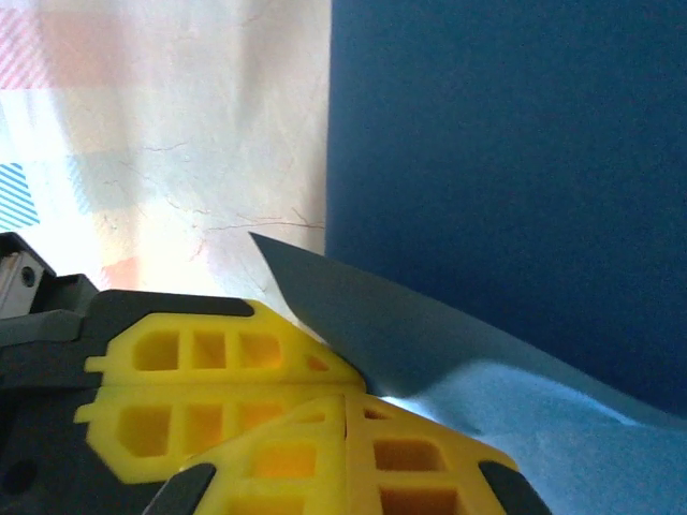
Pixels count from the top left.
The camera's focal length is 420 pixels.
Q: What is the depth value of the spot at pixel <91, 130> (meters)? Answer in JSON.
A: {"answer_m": 0.238}
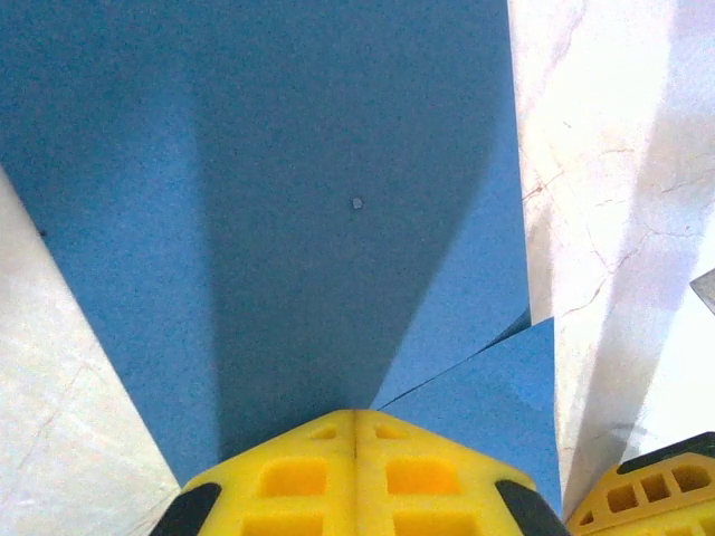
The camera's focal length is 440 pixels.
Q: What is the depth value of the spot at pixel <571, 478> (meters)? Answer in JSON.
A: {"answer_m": 0.162}
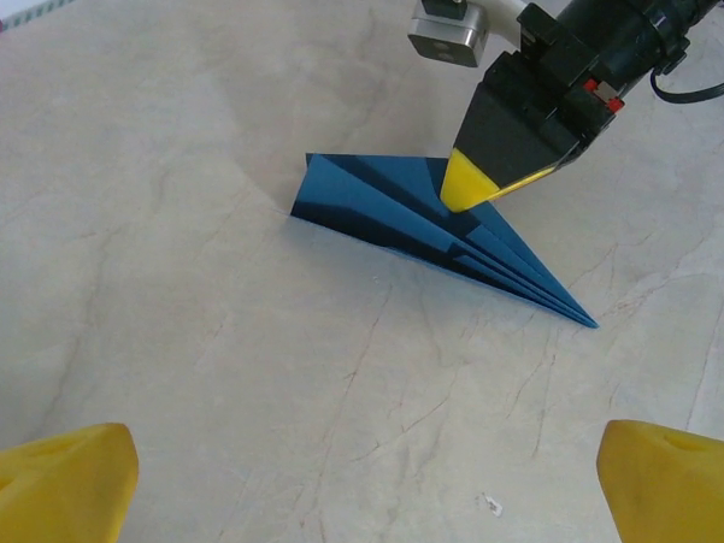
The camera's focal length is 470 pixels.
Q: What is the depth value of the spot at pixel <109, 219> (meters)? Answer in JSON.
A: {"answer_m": 0.308}
